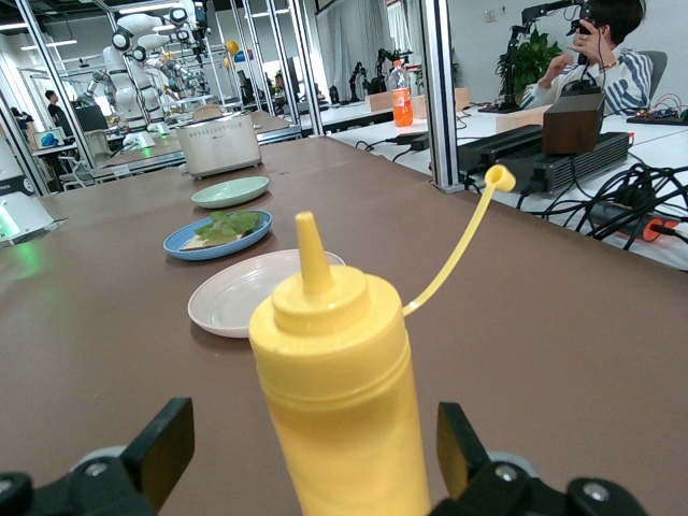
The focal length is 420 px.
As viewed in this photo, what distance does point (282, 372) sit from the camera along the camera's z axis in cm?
14.3

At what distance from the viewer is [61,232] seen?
1048mm

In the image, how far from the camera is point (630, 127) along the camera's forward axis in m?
1.053

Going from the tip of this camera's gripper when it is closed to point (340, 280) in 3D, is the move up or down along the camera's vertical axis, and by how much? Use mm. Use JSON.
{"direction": "up", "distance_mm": 52}

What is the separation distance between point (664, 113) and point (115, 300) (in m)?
1.325

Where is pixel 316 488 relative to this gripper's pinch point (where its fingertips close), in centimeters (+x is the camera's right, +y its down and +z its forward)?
(-0.1, 3.1, 0.1)

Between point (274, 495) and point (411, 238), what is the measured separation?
42.9cm

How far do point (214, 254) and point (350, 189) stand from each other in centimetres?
38.1

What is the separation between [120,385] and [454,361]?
1.074 ft

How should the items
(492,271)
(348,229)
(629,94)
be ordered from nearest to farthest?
(492,271) → (348,229) → (629,94)

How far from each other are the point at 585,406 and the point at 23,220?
50.36 inches

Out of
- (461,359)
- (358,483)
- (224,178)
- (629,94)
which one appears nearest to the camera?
(358,483)

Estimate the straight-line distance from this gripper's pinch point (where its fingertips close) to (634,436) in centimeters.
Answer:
23.0

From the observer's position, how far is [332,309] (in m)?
0.143

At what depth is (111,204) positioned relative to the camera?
1.272 meters

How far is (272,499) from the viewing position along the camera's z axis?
0.891ft

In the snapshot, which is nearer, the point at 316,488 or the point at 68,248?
the point at 316,488

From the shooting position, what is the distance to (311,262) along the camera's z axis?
148mm

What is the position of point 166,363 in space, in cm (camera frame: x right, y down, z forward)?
(-19.1, 11.0, 43.7)

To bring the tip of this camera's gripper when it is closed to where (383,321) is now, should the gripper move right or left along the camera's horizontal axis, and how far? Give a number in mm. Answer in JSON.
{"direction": "right", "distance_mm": 24}

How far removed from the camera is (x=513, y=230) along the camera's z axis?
59.4 cm

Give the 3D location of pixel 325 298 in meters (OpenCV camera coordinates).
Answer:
(-0.008, 0.014, 0.148)

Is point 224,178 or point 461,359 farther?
point 224,178

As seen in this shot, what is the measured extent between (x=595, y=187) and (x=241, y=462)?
710 millimetres

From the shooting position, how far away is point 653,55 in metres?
1.619

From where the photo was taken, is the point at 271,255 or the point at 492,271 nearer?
the point at 492,271

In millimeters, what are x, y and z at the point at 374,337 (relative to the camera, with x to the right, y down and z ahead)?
(9, 26, 141)
